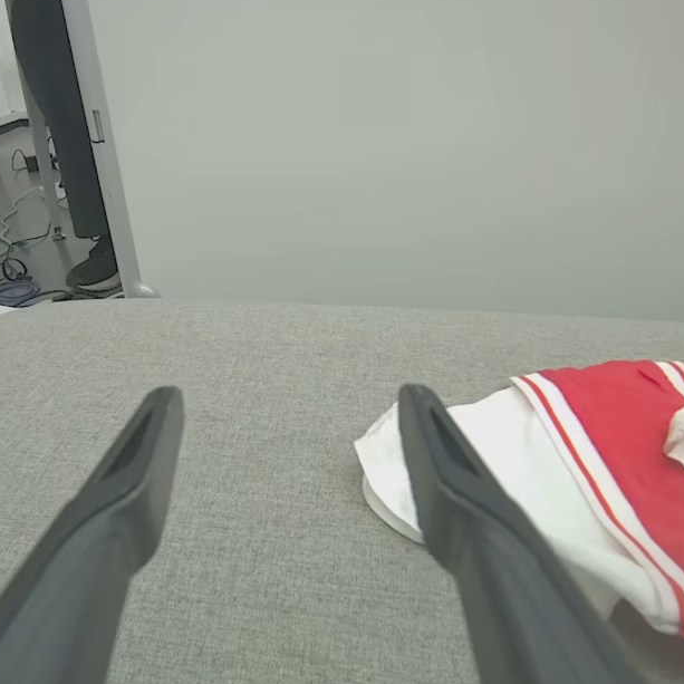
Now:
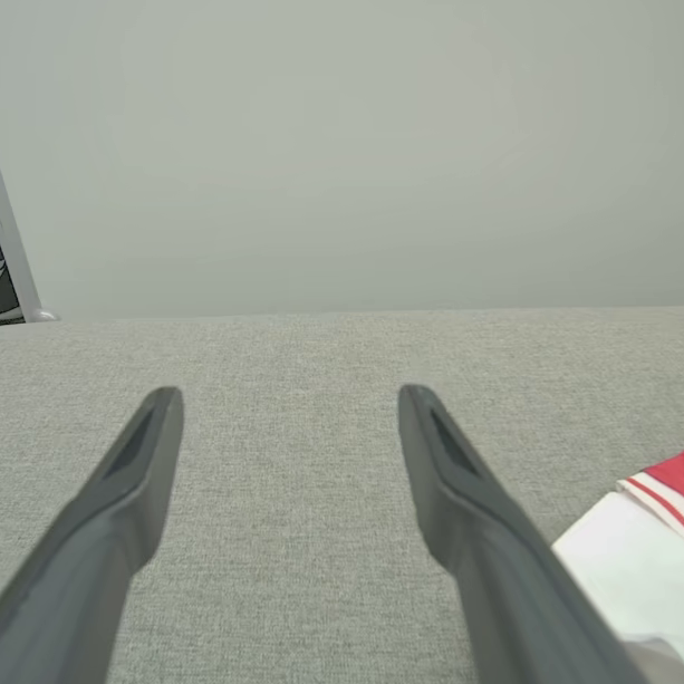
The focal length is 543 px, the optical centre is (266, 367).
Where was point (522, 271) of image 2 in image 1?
[664, 278]
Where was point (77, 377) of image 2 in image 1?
[200, 361]
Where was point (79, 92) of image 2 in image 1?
[202, 61]
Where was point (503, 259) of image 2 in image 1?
[644, 263]
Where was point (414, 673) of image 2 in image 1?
out of view
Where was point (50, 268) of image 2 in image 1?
[154, 242]
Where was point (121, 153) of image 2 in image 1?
[238, 127]
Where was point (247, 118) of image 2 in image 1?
[376, 95]
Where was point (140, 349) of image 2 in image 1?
[262, 336]
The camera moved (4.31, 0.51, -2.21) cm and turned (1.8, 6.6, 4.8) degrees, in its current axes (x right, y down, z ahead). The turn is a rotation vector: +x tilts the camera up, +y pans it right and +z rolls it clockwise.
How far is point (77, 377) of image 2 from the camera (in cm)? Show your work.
Match in image 1: (200, 361)
Lens distortion: small
With the camera's turn undone = (200, 361) rotated by (-1.8, -6.6, -4.8) degrees = (136, 386)
Parallax in x = 136 - 77 = 59 px
Pixels from centre = 136 - 266 = -130 px
Depth = (focal length * move right - pixels from centre * move ahead) / parallax = (543 * 4.31 - (-130) * (-2.21)) / 59 = (2340.33 - 287.3) / 59 = 2053.03 / 59 = 34.8 cm
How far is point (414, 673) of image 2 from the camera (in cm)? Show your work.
Match in image 1: out of view, so can't triangulate
Depth ≈ 18.2 cm
